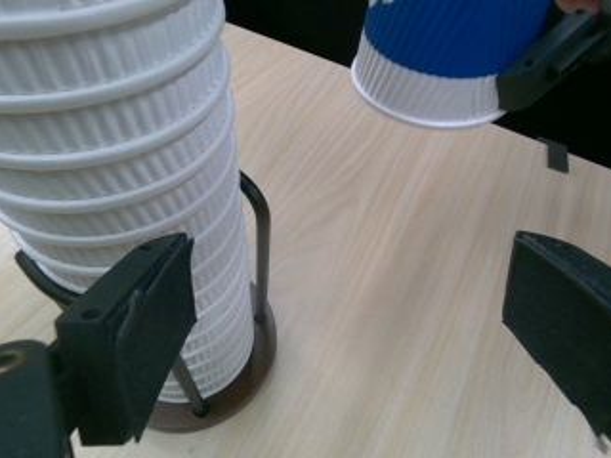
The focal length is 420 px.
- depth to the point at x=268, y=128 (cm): 41
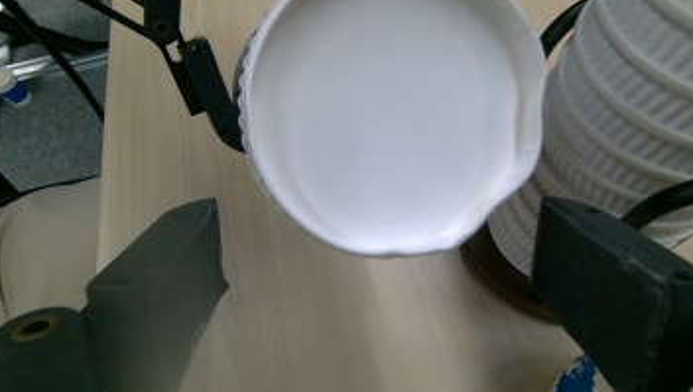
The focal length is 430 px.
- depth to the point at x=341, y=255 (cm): 25
